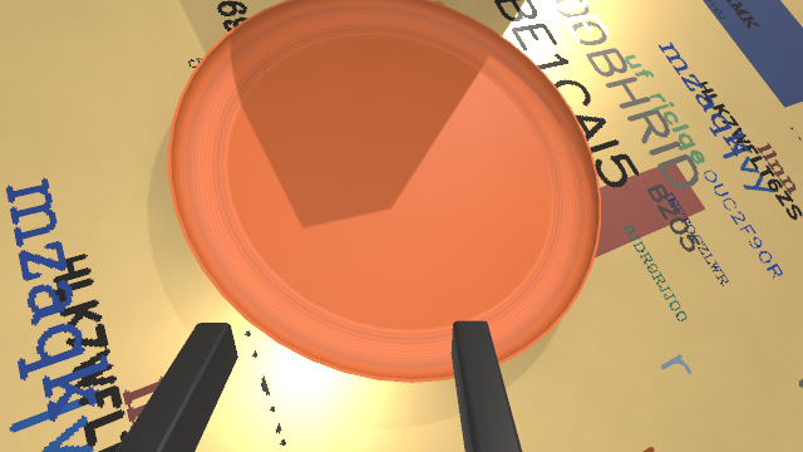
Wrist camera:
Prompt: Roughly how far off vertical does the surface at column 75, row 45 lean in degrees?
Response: 90

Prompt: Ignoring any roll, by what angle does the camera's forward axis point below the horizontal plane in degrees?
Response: 64

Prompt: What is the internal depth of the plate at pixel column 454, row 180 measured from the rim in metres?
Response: 0.009

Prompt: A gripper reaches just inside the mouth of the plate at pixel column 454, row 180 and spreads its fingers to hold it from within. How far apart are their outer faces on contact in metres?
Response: 0.169

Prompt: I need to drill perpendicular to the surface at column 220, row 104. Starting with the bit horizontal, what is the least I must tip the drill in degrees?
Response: 73

